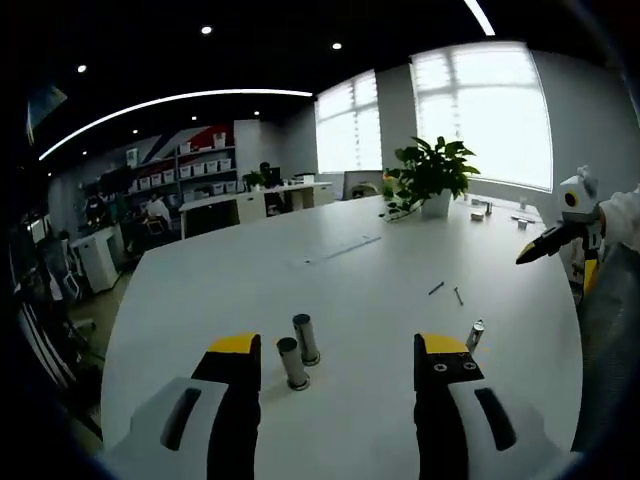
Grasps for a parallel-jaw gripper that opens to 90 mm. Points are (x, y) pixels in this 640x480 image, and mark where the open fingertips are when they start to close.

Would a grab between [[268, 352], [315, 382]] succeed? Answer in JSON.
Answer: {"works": true}

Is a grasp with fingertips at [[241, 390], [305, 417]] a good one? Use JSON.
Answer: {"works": false, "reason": "misses"}

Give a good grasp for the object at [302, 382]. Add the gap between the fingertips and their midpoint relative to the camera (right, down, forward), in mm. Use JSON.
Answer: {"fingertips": [[275, 361], [311, 364]], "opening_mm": 37, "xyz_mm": [-40, 118, 183]}

